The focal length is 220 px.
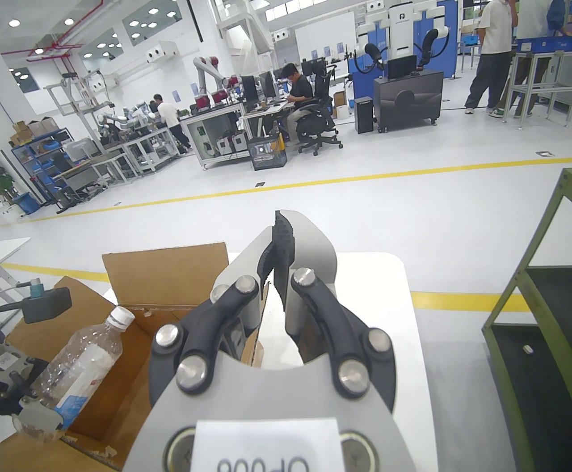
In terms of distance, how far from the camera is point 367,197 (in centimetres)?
195.5

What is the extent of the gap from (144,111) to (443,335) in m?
6.740

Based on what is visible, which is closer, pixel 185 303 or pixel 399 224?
pixel 185 303

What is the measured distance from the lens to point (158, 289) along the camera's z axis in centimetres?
42.6

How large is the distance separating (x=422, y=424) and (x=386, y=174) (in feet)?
7.477

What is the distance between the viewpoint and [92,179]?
4738mm

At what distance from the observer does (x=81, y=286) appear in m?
0.443

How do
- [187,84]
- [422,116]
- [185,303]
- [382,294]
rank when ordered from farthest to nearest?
[187,84], [422,116], [382,294], [185,303]

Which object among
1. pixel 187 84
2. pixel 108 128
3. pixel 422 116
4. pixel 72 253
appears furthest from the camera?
pixel 187 84

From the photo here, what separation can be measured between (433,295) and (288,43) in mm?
6416

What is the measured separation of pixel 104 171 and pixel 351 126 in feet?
18.226

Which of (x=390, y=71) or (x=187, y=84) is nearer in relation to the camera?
(x=390, y=71)

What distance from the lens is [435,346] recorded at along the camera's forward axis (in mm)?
918

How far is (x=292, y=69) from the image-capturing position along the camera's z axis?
272.1cm

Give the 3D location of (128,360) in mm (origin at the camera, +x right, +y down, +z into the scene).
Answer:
(-332, 295, 474)

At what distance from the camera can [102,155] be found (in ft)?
15.278

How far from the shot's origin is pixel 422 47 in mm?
2916

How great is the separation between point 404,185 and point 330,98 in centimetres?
185.1

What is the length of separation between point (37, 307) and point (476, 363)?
137.1cm

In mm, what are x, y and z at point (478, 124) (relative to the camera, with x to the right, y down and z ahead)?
(2796, -1442, 2630)

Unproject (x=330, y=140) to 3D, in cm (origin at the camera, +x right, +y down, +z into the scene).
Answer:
(82.1, -133.6, 312.9)

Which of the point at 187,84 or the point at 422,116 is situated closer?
the point at 422,116

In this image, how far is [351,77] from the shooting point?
156.23 inches
